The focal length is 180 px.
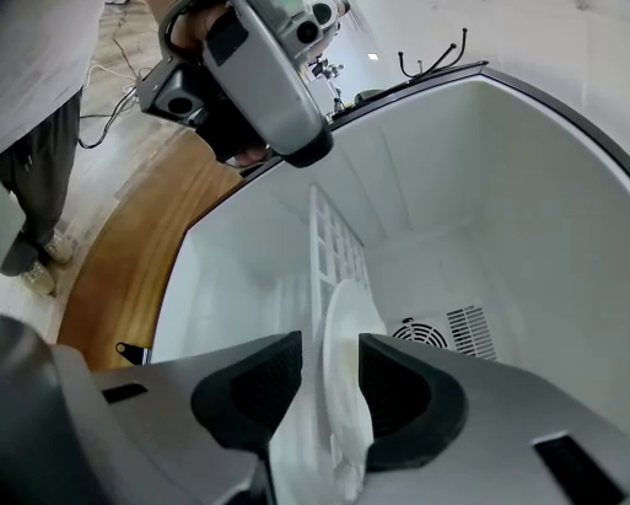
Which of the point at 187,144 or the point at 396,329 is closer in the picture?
the point at 396,329

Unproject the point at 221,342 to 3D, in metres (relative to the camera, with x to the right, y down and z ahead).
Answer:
(-0.153, 0.148, 0.277)

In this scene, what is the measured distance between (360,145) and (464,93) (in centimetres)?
11.5

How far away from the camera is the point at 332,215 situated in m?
0.225

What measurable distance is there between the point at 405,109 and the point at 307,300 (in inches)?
12.94

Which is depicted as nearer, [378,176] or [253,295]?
[378,176]

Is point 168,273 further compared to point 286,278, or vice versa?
point 286,278

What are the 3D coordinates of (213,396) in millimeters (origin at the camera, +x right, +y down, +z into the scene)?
(-31, 44, 46)

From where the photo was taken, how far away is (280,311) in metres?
0.377

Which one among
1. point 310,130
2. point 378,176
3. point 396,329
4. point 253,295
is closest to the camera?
point 310,130

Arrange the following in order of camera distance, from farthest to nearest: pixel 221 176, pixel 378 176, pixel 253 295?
1. pixel 221 176
2. pixel 253 295
3. pixel 378 176

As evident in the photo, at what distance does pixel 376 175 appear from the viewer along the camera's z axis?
0.191 meters

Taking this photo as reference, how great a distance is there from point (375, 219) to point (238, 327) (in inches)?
11.65

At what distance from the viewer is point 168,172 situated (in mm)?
342

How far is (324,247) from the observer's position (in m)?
0.179

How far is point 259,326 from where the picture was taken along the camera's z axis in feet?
1.172

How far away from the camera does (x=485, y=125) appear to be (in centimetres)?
11.5

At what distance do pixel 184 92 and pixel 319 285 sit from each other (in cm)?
17.3

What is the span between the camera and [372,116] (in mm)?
139

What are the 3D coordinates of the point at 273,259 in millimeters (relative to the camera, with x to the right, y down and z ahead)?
(-78, 14, 346)

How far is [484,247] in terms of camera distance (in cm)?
20.9

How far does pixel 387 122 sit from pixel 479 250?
226mm

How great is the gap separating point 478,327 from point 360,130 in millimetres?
285
